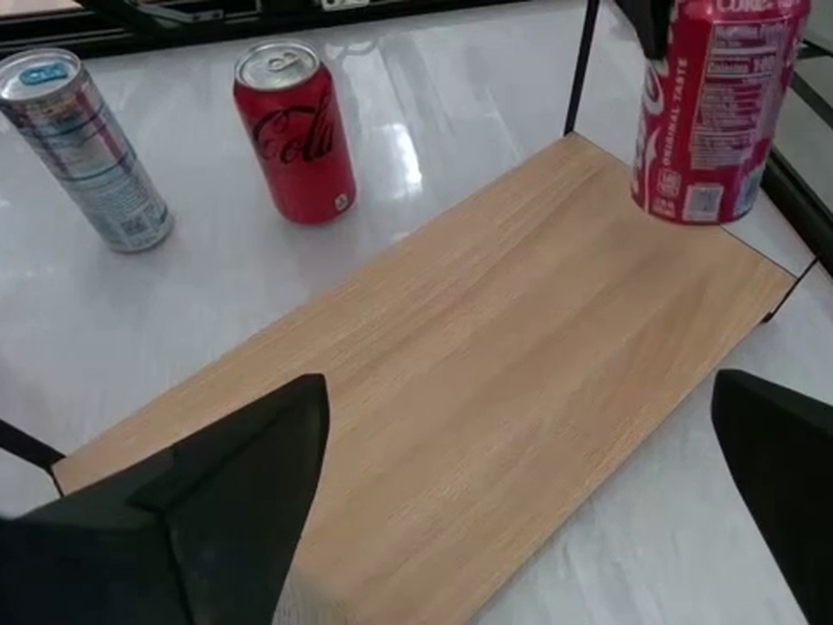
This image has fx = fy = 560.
[request] Where do I need to move, side to side and up and down, to be pointing at the can located at column 714, row 105?
[reply] Right: 107 mm and up: 56 mm.
[request] Robot, how far forward along the tool axis is the can located at column 714, row 105 from your fingertips?
[reply] 185 mm.
